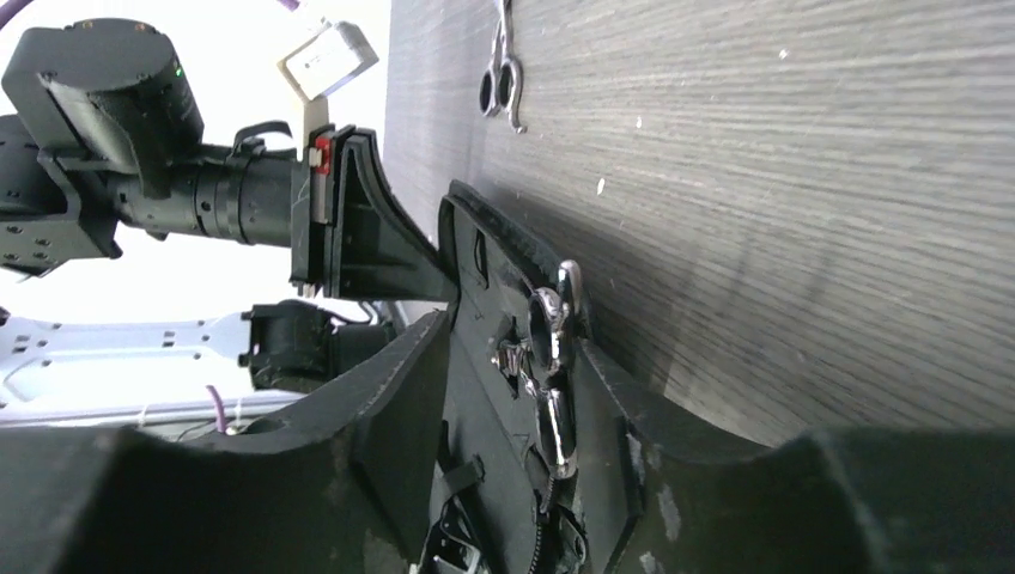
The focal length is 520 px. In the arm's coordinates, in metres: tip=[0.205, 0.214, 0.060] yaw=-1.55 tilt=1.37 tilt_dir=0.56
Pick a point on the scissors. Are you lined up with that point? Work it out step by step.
Scissors: pixel (502, 77)
Spot straight below the gripper: (645, 348)
Error right in the picture ≈ -0.108 m
Error up in the picture ≈ 0.147 m
Picture right, in the arm's axes = (cos(yaw), sin(yaw)) = (cos(-1.55), sin(-1.55)) = (0.021, -1.000)
Picture up, in the arm's axes = (-sin(yaw), cos(yaw)) = (1.000, 0.021)
Move = error right × picture right + error up × picture up = -0.108 × (0.021, -1.000) + 0.147 × (1.000, 0.021) = (0.145, 0.111) m
Target = tip + move = (0.205, 0.214) + (0.145, 0.111) = (0.350, 0.325) m
Length of the move = √(0.145² + 0.111²) = 0.183 m
Lined up (within 0.02 m)? 0.183 ≥ 0.02, so no
